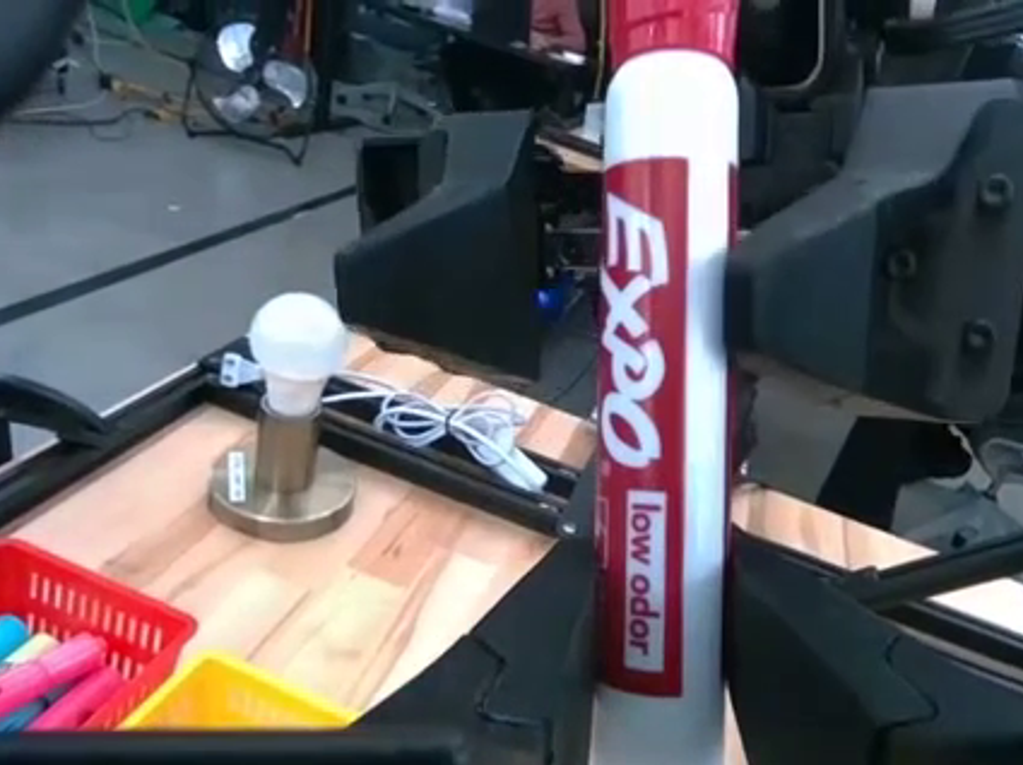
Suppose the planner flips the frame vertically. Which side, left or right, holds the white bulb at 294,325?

left

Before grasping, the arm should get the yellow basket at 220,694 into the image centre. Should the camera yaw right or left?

left

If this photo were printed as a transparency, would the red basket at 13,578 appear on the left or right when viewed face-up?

left

